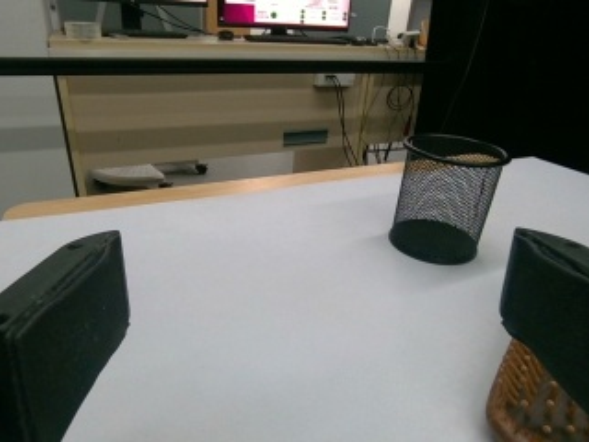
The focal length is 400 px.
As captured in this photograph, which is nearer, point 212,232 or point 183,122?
point 212,232

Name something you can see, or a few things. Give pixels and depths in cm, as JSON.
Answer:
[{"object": "hairbrush", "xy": [527, 407], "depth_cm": 20.7}, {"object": "cup", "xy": [444, 196], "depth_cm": 34.5}]

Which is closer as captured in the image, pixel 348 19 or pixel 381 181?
pixel 381 181

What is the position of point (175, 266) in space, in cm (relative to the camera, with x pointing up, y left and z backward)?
(-3.9, 10.2, -33.7)

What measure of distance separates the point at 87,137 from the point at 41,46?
303mm

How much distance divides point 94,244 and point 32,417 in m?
0.035

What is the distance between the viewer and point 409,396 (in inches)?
9.18

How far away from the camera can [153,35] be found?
4.852ft

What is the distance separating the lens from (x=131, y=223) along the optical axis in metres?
0.401

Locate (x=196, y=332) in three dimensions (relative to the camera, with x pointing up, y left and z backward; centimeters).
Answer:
(-7.5, 6.7, -26.7)

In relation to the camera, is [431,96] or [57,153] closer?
[57,153]

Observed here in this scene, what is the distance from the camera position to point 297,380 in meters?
0.238

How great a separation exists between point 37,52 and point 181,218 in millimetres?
1054

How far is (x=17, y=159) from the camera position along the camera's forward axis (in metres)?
1.211

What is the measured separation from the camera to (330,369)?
247mm

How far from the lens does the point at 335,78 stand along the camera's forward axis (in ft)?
5.308

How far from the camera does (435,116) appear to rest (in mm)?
1637

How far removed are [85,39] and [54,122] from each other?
0.276 m
